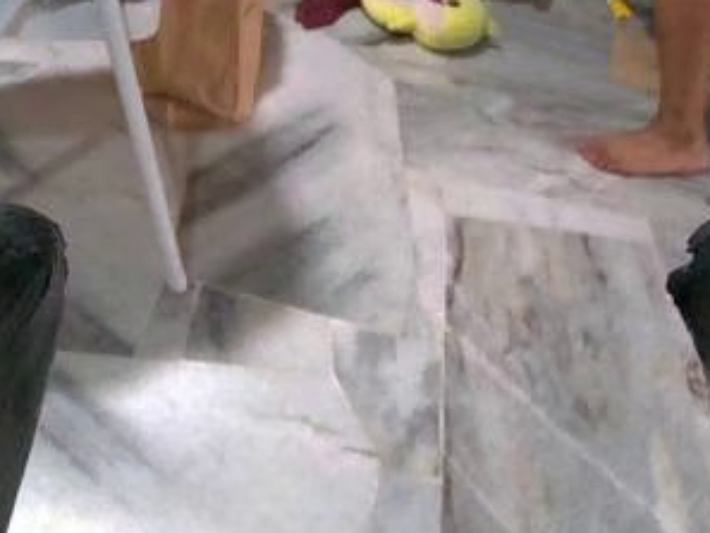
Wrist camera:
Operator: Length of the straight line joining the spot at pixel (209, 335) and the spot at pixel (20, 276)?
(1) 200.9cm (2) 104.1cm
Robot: 2
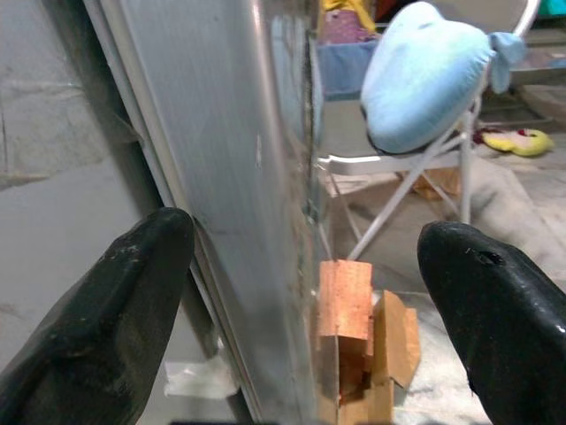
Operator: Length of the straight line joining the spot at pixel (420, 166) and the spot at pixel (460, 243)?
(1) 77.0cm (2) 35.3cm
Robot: 1
